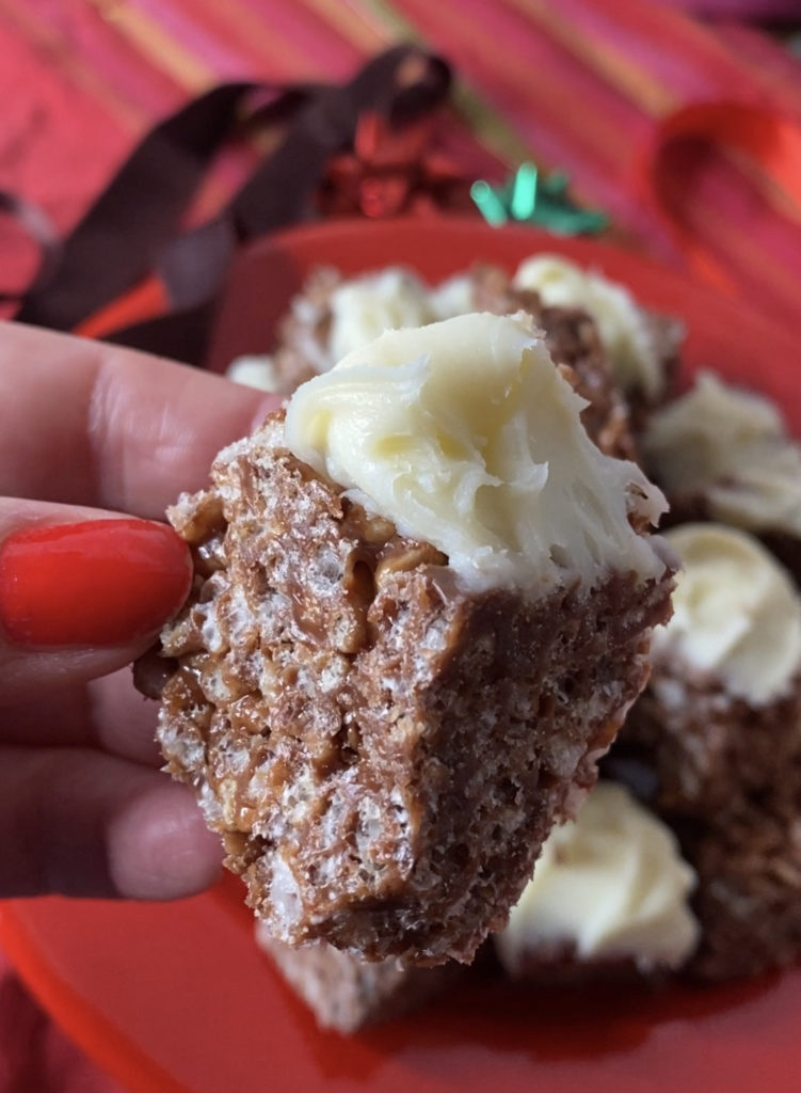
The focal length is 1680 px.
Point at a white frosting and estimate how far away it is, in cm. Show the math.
Location: (477, 454)
Edge pixels: (322, 375), (663, 561)
Size in the image = sqrt((663 - 322)^2 + (561 - 375)^2) = 388 px
Physical size: about 3.5 cm
Distance from the camera = focal length * physical size / size in the image = 1680 * 3.5 / 388 = 15.2 cm
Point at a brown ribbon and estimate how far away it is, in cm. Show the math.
Location: (252, 210)
Edge pixels: (38, 325), (418, 49)
Size in the image = sqrt((418 - 38)^2 + (325 - 49)^2) = 470 px
Physical size: about 8.5 cm
Distance from the camera = focal length * physical size / size in the image = 1680 * 8.5 / 470 = 30.4 cm
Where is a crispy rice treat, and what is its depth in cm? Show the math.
Location: (407, 638)
Edge pixels: (329, 940), (491, 315)
Size in the image = sqrt((491 - 329)^2 + (940 - 315)^2) = 646 px
Physical size: about 5.9 cm
Distance from the camera = focal length * physical size / size in the image = 1680 * 5.9 / 646 = 15.3 cm
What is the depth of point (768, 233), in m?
0.338
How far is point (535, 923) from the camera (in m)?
0.227
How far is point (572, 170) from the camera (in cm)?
34.3
